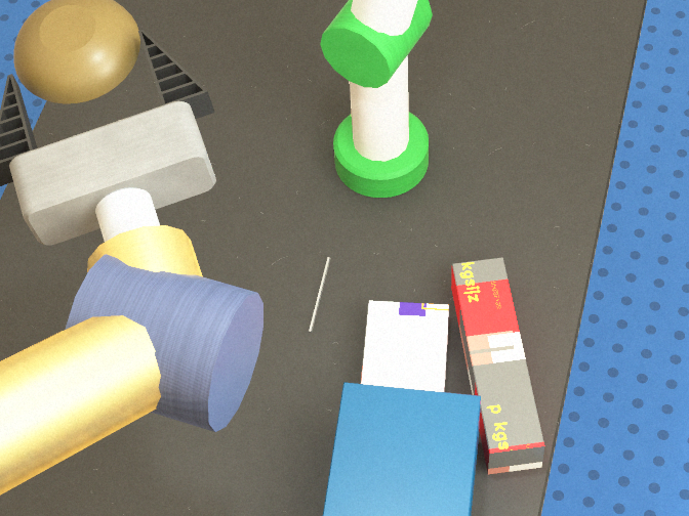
(1) Need the camera-distance difference: the surface at <653, 142> minus the box at <496, 367>.
Solution: About 3.1 ft.
(2) If you measured from the camera, how much farther would the surface at <580, 345> be than the surface at <277, 372>?
Solution: About 2.3 ft.
(3) If you stretched a string from the bowl at <76, 49> straight to the box at <496, 367>, how long would it be?
Solution: About 1.4 ft.
